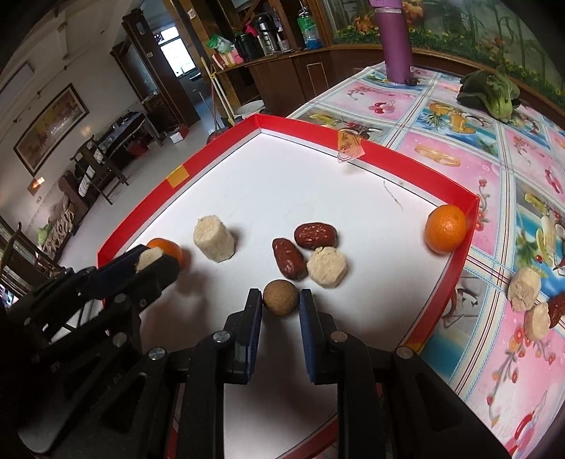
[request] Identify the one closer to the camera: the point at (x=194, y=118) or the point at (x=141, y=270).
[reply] point at (x=141, y=270)
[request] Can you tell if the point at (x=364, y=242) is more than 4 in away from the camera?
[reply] Yes
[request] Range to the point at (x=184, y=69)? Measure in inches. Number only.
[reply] 135.8
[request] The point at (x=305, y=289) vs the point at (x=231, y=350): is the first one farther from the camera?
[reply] Yes
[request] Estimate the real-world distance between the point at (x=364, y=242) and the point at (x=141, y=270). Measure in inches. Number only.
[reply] 5.5
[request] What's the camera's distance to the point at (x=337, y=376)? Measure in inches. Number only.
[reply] 2.6
